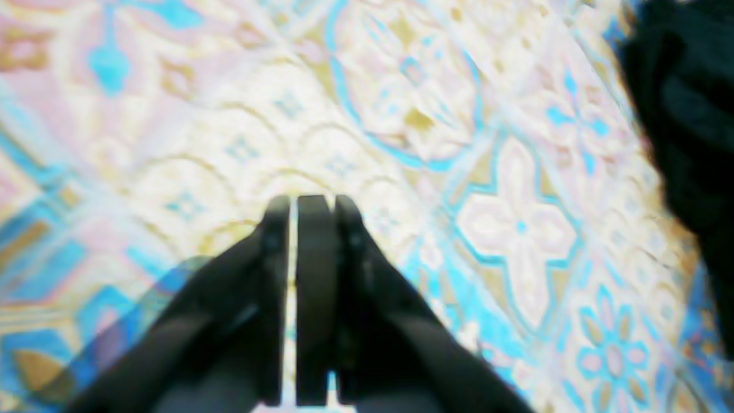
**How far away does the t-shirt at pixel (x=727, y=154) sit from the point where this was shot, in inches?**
13.2 inches.

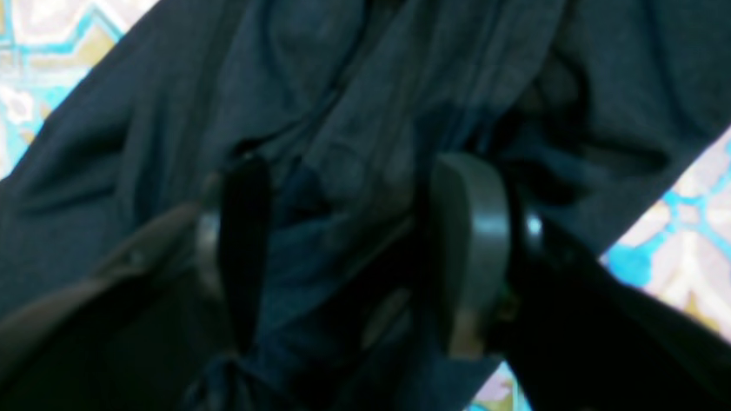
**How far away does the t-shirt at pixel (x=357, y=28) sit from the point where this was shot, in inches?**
4.8 inches.

